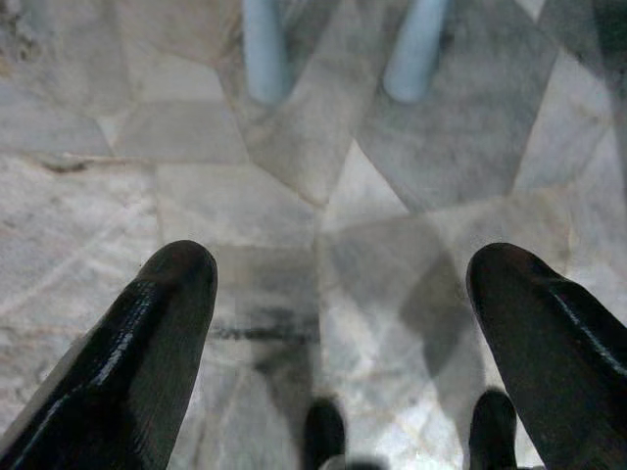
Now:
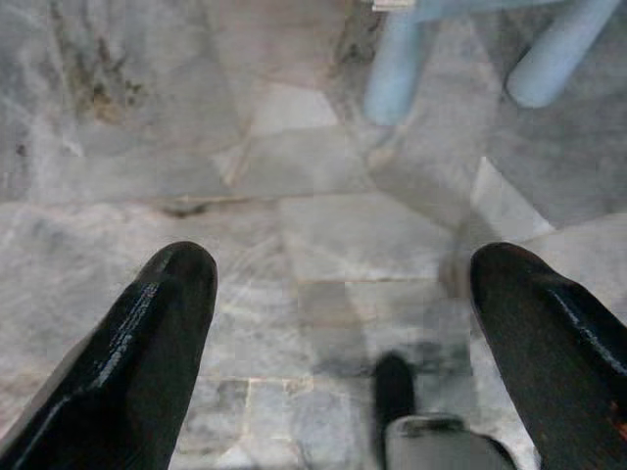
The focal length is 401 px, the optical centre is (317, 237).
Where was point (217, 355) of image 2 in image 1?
[77, 309]
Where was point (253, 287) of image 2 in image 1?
[122, 245]
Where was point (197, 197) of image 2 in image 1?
[78, 154]
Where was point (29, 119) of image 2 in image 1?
out of view
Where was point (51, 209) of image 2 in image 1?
out of view
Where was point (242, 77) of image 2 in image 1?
[139, 46]
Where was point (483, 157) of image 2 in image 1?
[354, 141]
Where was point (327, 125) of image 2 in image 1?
[213, 99]
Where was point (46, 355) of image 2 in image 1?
out of view
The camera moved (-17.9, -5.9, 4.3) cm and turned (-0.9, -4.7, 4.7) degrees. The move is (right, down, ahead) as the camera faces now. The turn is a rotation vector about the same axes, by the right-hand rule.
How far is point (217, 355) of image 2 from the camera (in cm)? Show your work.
Match in image 1: (77, 309)
Lens distortion: small
With the camera's turn undone = (77, 309) rotated by (0.9, 4.7, -4.7) degrees = (126, 317)
Parallax in x = 126 - 217 = -91 px
Pixels from centre = 126 - 317 = -191 px
Depth = (focal length × move right - pixels from centre × move ahead) / parallax = (401 × (-17.9) - (-191) × 4.3) / (-91) = (-7177.9 - (-821.3)) / (-91) = -6356.6 / (-91) = 69.9 cm
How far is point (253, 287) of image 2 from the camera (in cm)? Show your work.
Match in image 1: (122, 245)
Lens distortion: small
With the camera's turn undone = (122, 245) rotated by (0.9, 4.7, -4.7) degrees = (162, 253)
Parallax in x = 162 - 253 = -91 px
Pixels from centre = 162 - 317 = -155 px
Depth = (focal length × move right - pixels from centre × move ahead) / parallax = (401 × (-17.9) - (-155) × 4.3) / (-91) = (-7177.9 - (-666.5)) / (-91) = -6511.4 / (-91) = 71.6 cm
